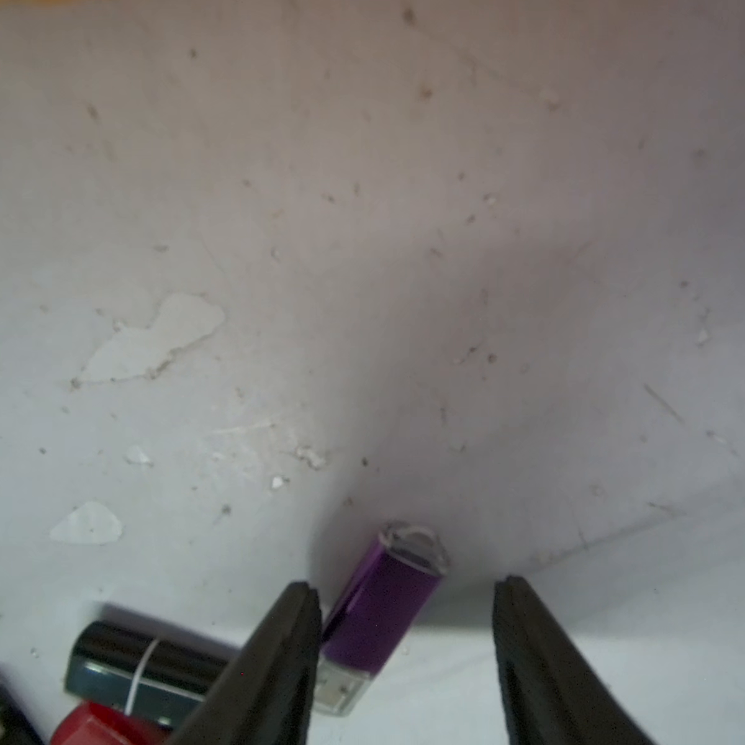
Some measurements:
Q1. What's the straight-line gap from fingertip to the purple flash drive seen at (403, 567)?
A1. ~0.9 cm.

